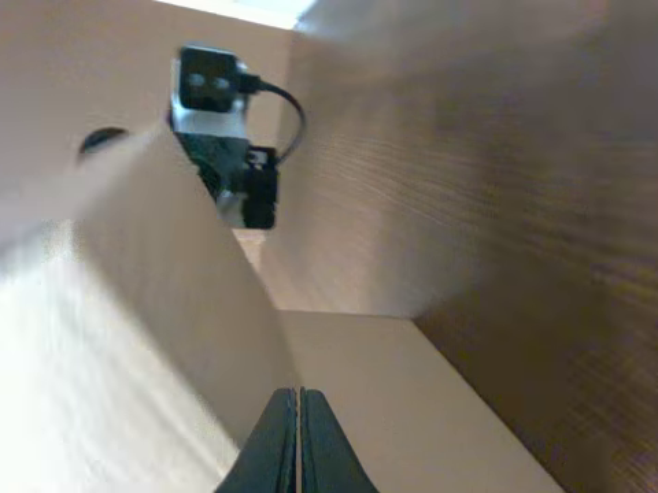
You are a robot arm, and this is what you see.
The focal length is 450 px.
Which sits further from the lens, the surface at x=78, y=81 or the surface at x=473, y=99?
A) the surface at x=78, y=81
B) the surface at x=473, y=99
Answer: A) the surface at x=78, y=81
I'm trying to tell which is farther from the camera, the surface at x=87, y=62 or the surface at x=531, y=274.
A) the surface at x=531, y=274
B) the surface at x=87, y=62
Answer: B) the surface at x=87, y=62
Measured from the camera, is the surface at x=267, y=421 farther than the surface at x=512, y=416?
A) Yes
B) No
Answer: B) No
Tell me how far it is between the surface at x=267, y=421 and the surface at x=473, y=99.
A) 26 centimetres
B) 12 centimetres
Answer: A) 26 centimetres
Estimate the distance between the camera and the surface at x=325, y=229.
A) 53 centimetres
B) 35 centimetres
C) 79 centimetres
Answer: A) 53 centimetres
Please determine how far apart the surface at x=87, y=62 and the surface at x=512, y=416 are.
A) 41 centimetres
B) 85 centimetres
Answer: B) 85 centimetres
